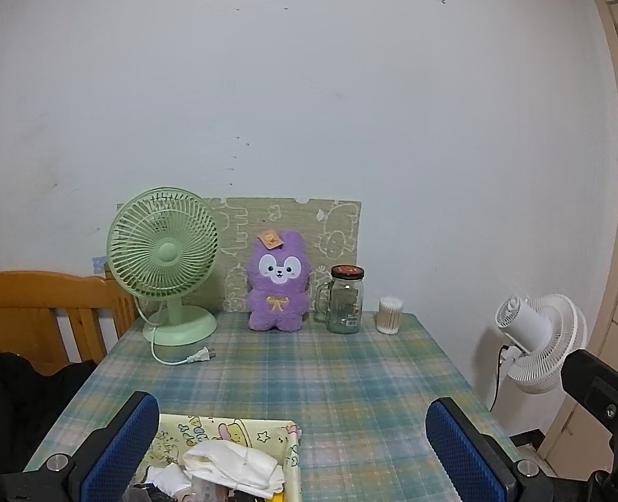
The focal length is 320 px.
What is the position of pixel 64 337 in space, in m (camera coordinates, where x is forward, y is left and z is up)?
(0.748, 0.744, -0.234)

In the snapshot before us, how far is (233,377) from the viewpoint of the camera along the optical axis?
52.6 cm

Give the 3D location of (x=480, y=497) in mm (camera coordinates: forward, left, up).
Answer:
(57, -47, -61)

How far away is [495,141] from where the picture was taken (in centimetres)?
76.0

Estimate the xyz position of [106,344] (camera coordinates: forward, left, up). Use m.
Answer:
(0.771, 0.585, -0.250)

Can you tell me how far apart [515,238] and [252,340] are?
79.6 cm

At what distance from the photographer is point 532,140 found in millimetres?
766

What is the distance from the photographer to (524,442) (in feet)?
3.573

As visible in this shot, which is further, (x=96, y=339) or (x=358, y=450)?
(x=96, y=339)

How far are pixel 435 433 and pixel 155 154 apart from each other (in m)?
0.783

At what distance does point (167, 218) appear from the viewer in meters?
0.535

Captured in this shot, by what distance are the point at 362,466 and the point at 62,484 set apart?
392mm

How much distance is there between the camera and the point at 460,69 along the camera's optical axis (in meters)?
0.707

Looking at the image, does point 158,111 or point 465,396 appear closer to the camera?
point 465,396

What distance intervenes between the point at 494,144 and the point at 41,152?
124.0 cm

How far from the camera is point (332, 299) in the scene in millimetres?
701

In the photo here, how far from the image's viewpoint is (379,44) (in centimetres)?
68.0

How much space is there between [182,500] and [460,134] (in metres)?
0.922

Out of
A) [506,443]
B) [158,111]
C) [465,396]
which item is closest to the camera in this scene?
[506,443]

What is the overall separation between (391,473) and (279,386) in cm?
24.4

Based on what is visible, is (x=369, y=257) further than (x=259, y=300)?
Yes

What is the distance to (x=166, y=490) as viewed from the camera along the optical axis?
9.67 inches

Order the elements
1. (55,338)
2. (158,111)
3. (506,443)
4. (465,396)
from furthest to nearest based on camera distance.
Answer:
1. (55,338)
2. (158,111)
3. (465,396)
4. (506,443)
